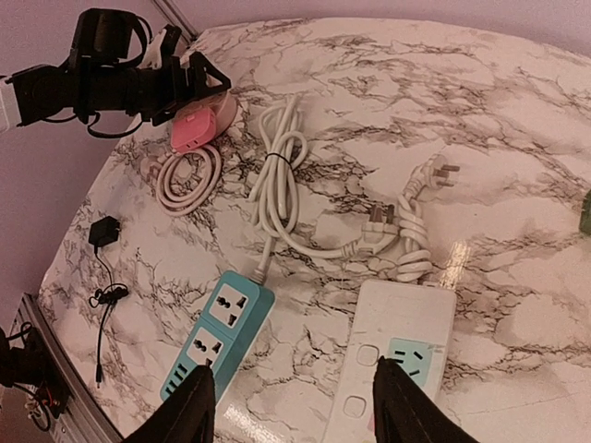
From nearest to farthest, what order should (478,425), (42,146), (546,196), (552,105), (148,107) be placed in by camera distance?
(478,425)
(546,196)
(552,105)
(148,107)
(42,146)

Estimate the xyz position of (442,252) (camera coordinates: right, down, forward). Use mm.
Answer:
(138, 30, 260)

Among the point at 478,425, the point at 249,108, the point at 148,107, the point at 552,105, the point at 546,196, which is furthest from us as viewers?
the point at 249,108

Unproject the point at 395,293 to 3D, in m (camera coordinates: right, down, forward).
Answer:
(0.084, 0.058, 0.234)

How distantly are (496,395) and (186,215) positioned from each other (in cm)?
39.6

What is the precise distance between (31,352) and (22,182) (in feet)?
1.08

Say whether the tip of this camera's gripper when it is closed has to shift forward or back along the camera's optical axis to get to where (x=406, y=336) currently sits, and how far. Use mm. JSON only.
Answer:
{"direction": "forward", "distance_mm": 124}

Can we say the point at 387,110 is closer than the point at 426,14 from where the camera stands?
Yes

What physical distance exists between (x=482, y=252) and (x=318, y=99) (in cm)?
27.3

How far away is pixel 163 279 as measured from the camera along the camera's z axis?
374mm

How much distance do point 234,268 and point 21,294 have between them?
0.58 m

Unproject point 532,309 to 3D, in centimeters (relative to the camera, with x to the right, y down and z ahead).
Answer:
(20.6, 7.6, 20.6)

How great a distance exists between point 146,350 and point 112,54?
0.35 m

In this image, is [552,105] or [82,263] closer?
[552,105]

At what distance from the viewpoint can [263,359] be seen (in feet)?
0.93

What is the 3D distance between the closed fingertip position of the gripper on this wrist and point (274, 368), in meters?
0.20

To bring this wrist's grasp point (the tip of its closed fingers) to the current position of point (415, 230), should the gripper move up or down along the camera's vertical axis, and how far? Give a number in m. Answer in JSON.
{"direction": "up", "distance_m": 0.042}

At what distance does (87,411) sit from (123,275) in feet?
0.71

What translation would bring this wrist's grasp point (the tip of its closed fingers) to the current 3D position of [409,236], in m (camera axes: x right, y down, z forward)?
(0.099, -0.037, 0.156)

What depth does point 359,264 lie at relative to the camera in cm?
28.7

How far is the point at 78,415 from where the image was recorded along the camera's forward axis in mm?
341

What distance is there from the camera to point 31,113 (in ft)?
0.82

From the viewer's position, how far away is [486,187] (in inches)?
10.42

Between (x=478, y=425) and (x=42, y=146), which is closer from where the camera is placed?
(x=478, y=425)

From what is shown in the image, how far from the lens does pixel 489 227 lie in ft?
0.82

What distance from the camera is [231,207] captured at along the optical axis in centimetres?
37.7

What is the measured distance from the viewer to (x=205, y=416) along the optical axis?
82 millimetres
